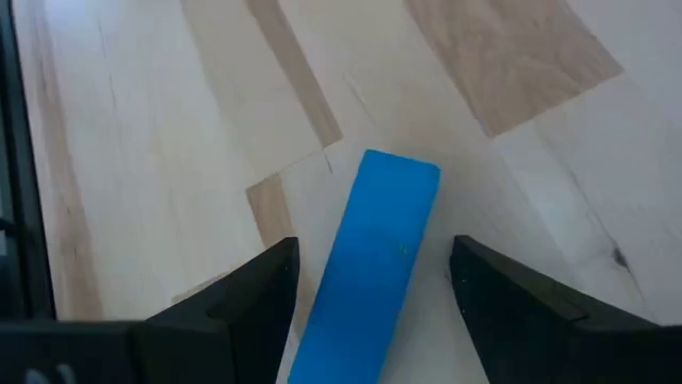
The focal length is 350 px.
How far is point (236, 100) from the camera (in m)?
0.14
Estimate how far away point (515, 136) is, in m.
0.11
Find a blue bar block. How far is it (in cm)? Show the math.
Pixel: (360, 293)
Edges: (327, 263), (405, 288)
Apparent size = √((405 - 327)² + (288 - 263)²) = 82 px
True size ≈ 2.2 cm
Distance = focal length × true size / apparent size = 350 × 2.2 / 82 = 9.4 cm
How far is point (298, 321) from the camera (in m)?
0.12
